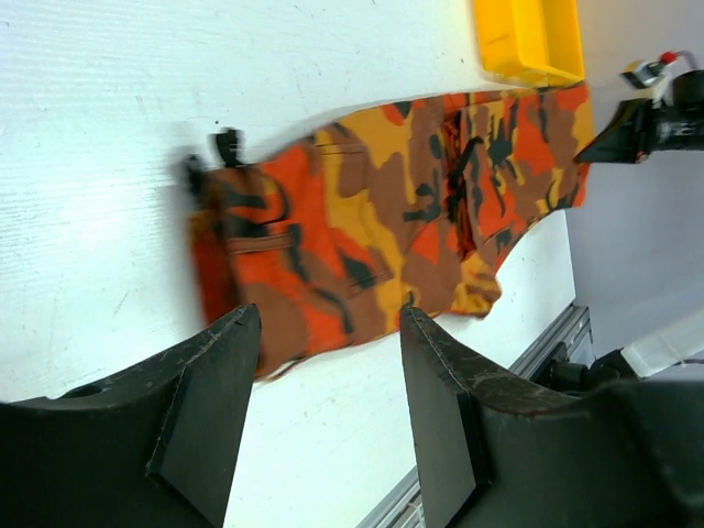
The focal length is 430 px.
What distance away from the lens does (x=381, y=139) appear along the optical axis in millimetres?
446

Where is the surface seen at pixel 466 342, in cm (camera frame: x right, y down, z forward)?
(17.1, 10.3, 59.8)

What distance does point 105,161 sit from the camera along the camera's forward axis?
0.894ft

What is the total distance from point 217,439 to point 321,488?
33.4 centimetres

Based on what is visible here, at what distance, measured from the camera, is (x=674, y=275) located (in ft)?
2.939

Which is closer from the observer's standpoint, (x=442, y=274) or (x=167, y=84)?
(x=167, y=84)

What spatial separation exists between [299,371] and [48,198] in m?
0.229

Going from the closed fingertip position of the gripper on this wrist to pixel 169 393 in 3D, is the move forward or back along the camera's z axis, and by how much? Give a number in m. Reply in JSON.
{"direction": "back", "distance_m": 0.073}

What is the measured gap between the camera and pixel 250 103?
0.355 m

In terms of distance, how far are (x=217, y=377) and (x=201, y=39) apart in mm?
310

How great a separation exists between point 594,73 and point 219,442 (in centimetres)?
105.7

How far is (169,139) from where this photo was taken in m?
0.304

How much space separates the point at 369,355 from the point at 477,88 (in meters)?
0.458

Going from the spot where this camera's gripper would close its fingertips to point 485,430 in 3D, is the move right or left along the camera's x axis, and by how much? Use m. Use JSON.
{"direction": "right", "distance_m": 0.025}

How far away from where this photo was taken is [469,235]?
0.560 metres

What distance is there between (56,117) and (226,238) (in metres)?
0.124

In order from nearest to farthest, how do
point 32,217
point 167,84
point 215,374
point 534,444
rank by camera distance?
point 534,444, point 215,374, point 32,217, point 167,84

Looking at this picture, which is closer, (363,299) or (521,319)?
(363,299)

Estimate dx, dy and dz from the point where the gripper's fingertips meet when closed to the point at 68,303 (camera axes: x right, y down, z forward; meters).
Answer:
(-0.158, 0.004, 0.105)

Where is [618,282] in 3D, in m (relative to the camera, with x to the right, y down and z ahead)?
(0.621, 0.031, 0.966)

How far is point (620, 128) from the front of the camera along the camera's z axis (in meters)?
0.685

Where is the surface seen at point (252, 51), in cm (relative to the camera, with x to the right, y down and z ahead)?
(-7.6, -18.2, 35.9)

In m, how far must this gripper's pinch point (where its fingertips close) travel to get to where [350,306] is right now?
0.249

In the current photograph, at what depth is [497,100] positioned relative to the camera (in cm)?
60.2

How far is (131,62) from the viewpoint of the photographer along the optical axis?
0.286 m

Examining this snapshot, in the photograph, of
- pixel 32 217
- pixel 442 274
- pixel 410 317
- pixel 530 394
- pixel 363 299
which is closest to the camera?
pixel 530 394

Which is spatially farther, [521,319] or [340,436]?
[521,319]
